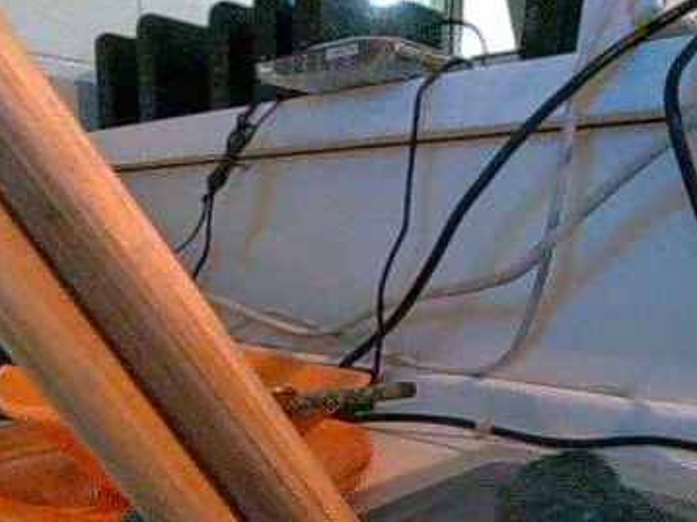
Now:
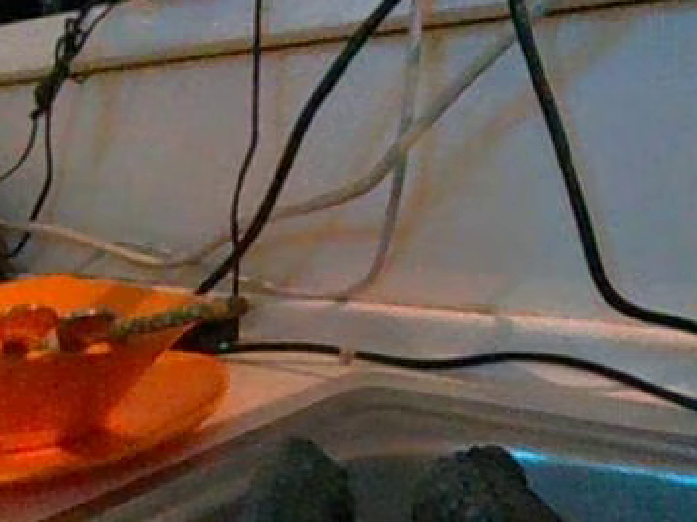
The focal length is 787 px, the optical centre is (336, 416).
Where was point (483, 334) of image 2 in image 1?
[619, 416]
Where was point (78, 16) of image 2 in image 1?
[248, 110]
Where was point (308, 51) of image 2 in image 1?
[462, 145]
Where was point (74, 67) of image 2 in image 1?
[243, 155]
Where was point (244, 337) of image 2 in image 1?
[380, 407]
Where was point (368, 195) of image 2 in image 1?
[515, 283]
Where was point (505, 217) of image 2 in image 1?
[647, 306]
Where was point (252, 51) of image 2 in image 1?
[407, 145]
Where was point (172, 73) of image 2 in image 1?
[330, 162]
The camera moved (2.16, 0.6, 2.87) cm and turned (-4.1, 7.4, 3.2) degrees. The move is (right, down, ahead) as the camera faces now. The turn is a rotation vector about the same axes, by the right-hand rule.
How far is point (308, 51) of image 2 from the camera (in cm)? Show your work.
In image 1: (462, 145)
Lens distortion: small
Corrected for the turn = (462, 145) rotated by (4.1, -7.4, -3.2) degrees = (344, 80)
Shift in x = 344 − 308 = 36 px
Pixels from centre = 344 − 336 = 8 px
Depth = (focal length × move right − pixels from centre × move ahead) / shift = (787 × 2.16 − 8 × 2.87) / 36 = (1699.92 − 22.96) / 36 = 1676.96 / 36 = 46.6 cm
